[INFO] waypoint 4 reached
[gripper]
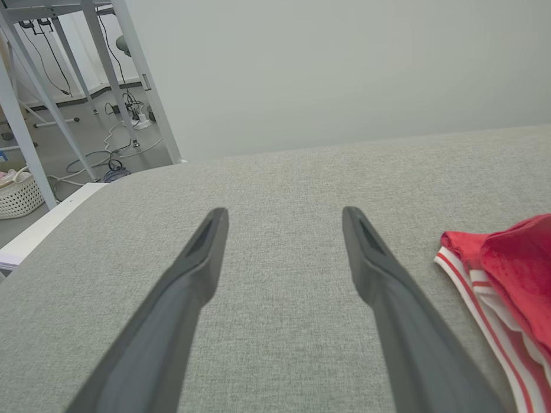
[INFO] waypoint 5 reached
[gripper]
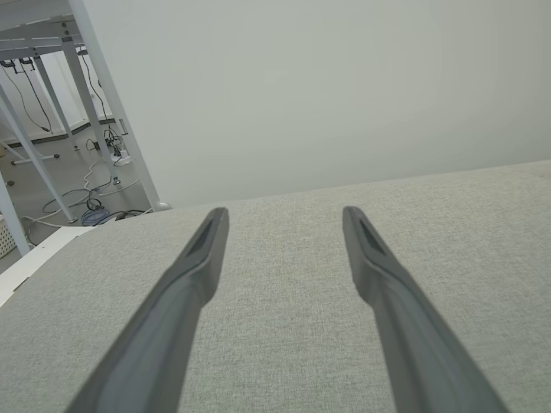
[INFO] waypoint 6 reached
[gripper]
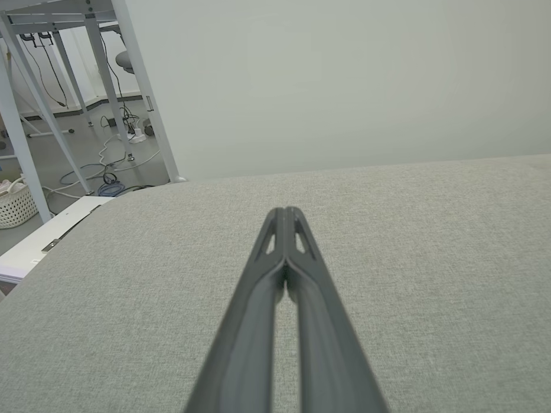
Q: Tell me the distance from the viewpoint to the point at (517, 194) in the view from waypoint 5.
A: 33.3 cm.
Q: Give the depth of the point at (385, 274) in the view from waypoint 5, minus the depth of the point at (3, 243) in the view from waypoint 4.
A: -94.1 cm.
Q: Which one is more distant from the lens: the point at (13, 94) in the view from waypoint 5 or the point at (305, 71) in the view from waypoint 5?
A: The point at (13, 94) in the view from waypoint 5.
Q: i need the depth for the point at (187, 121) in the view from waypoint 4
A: 67.4 cm.
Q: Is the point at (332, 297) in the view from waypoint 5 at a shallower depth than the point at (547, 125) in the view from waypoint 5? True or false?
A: True.
